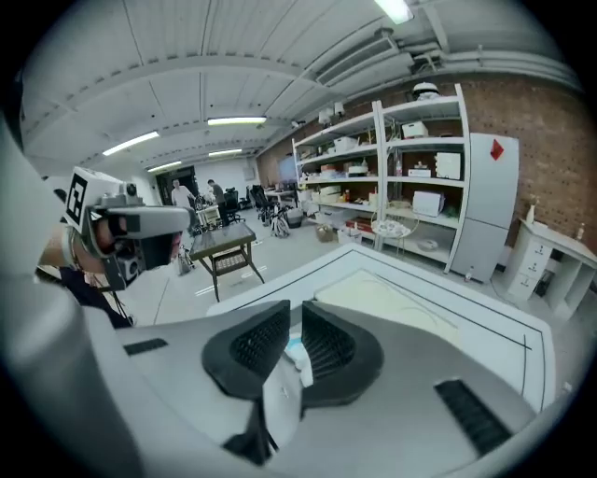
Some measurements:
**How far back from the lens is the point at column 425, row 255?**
Close to 4.4 feet.

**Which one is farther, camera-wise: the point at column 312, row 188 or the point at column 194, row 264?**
The point at column 312, row 188 lies farther out.

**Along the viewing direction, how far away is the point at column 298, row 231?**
About 10.1 feet.

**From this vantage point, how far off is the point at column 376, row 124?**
Estimated at 4.4 feet.

